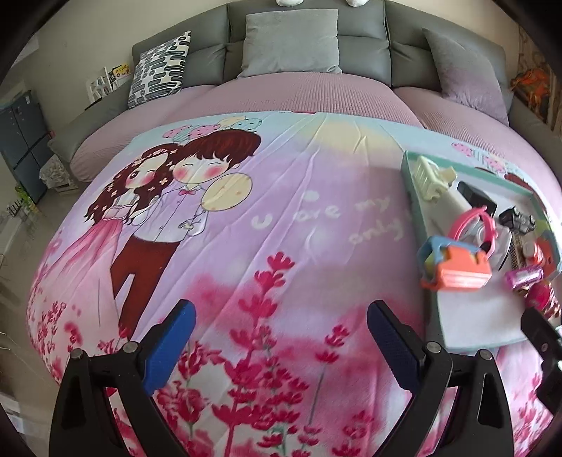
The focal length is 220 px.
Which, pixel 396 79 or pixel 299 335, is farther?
pixel 396 79

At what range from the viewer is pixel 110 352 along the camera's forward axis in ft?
0.45

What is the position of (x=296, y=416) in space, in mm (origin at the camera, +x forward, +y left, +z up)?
(110, -11, -117)

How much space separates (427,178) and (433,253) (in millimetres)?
125

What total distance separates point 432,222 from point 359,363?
0.16 m

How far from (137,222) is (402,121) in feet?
1.80

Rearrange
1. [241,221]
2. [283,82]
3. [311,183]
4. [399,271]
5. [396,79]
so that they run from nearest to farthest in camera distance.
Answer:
[399,271] < [241,221] < [311,183] < [283,82] < [396,79]

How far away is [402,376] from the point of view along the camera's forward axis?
66 mm

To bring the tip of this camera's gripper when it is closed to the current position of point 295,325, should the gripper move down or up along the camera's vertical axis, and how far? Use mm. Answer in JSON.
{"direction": "down", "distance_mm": 27}

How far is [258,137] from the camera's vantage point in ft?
1.03

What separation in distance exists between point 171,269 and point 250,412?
0.15 m

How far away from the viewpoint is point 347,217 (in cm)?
21.0

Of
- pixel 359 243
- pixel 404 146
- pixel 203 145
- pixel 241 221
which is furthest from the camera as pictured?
pixel 203 145

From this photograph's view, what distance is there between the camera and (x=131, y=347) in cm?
6.4

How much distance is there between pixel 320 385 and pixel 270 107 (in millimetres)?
511

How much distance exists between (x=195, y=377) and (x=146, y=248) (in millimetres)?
151

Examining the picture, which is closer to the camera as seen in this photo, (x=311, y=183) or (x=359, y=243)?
(x=359, y=243)

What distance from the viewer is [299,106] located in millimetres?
414

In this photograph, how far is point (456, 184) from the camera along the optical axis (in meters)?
0.22

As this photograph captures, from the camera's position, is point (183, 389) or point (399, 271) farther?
point (399, 271)

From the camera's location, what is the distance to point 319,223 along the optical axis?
0.21 metres

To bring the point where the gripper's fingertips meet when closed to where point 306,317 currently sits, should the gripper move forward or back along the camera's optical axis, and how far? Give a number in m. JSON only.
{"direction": "forward", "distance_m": 0.025}

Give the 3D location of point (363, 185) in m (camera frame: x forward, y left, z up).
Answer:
(0.233, -0.098, 0.066)

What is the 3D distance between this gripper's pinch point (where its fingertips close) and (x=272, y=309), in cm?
3.7

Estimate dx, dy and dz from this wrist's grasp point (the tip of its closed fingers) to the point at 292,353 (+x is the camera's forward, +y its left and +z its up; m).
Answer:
(0.009, -0.009, -0.045)

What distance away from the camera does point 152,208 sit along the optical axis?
25.0 centimetres

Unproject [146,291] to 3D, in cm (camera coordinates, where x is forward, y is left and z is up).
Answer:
(17.8, 13.0, -4.8)
